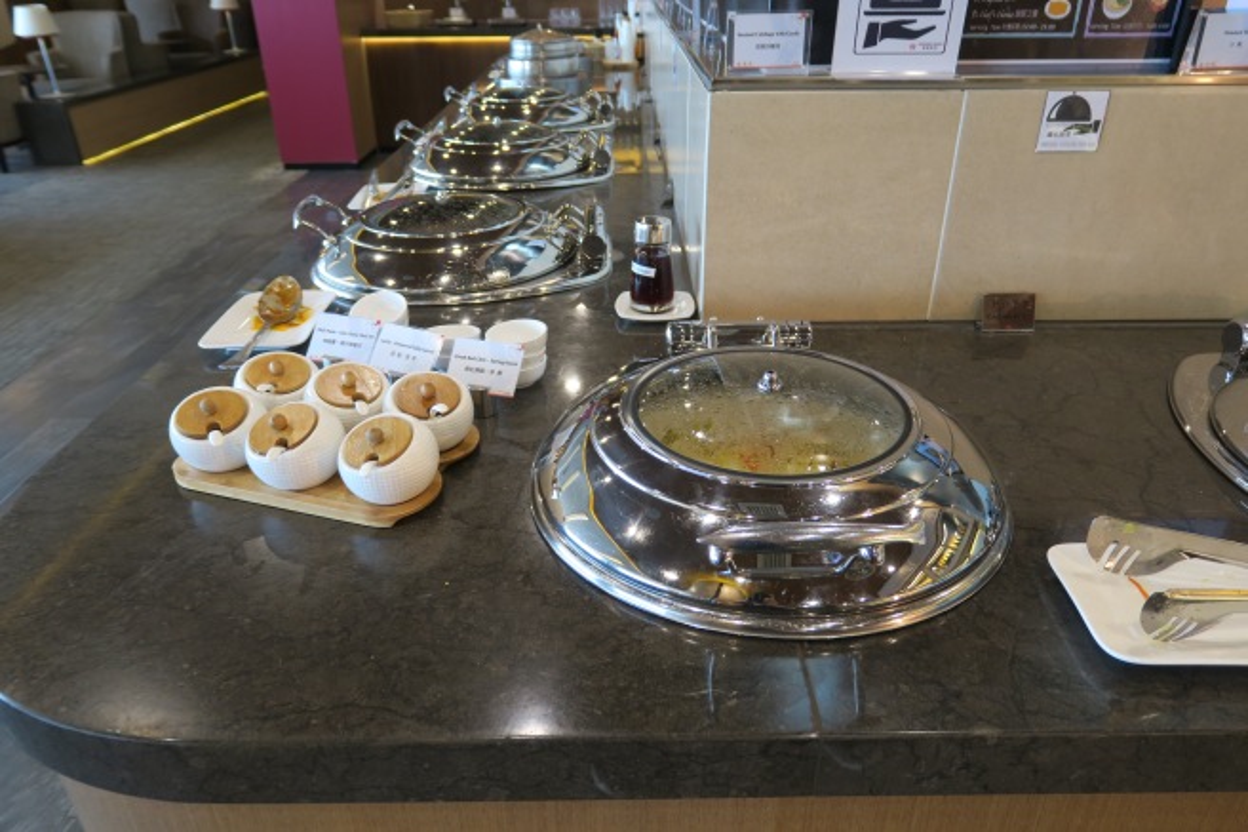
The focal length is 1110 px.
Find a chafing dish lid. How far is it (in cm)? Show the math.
Position in the image: (773, 412)
Edges: (628, 404), (910, 423)
Size in the image = sqrt((910 - 628)**2 + (423 - 404)**2) = 283 px
Actual size ~ 28.7 cm
Depth = focal length * actual size / size in the image = 1110 * 28.7 / 283 = 112.6 cm
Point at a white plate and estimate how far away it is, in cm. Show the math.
Position in the image: (271, 339)
Edges: (200, 337), (331, 301)
Size in the image = sqrt((331 - 200)**2 + (337 - 301)**2) = 136 px
Actual size ~ 19.1 cm
Depth = focal length * actual size / size in the image = 1110 * 19.1 / 136 = 155.9 cm
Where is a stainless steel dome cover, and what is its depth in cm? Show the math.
Position in the image: (761, 515)
Edges: (533, 469), (1009, 522)
Size in the image = sqrt((1009 - 533)**2 + (522 - 469)**2) = 479 px
Actual size ~ 45.2 cm
Depth = focal length * actual size / size in the image = 1110 * 45.2 / 479 = 104.7 cm
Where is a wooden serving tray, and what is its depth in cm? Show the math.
Position in the image: (307, 499)
Edges: (174, 476), (425, 507)
Size in the image = sqrt((425 - 174)**2 + (507 - 476)**2) = 253 px
Actual size ~ 26.4 cm
Depth = focal length * actual size / size in the image = 1110 * 26.4 / 253 = 115.8 cm
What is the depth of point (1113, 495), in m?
1.176
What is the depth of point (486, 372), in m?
1.326
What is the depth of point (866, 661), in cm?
96.8
